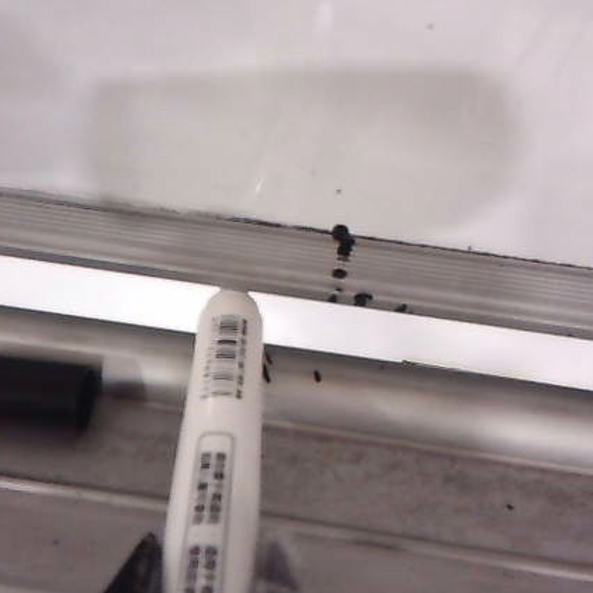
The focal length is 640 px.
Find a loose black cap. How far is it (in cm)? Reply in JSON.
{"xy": [14, 388], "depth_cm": 13.5}
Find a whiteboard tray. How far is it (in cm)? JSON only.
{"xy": [439, 468], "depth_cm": 13.9}
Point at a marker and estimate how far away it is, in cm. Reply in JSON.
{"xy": [215, 454], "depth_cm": 10.7}
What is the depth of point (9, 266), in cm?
14.7
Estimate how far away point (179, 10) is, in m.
0.11
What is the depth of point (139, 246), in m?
0.14
